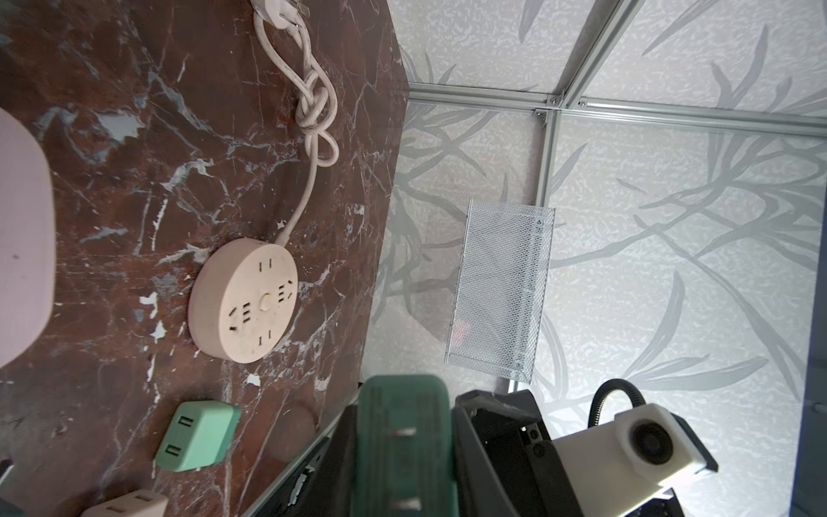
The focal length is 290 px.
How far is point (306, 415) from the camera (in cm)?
45.0
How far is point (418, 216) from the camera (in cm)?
76.2
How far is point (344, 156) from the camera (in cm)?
43.6
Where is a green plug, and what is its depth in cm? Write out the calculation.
Position in the image: (205, 421)
Opposite edges: (169, 425), (227, 448)
Span in the image = sqrt((227 - 169)^2 + (448 - 425)^2) = 62 px
Real span: about 4.9 cm
Depth = focal length * real span / span in the image = 290 * 4.9 / 62 = 22.9 cm
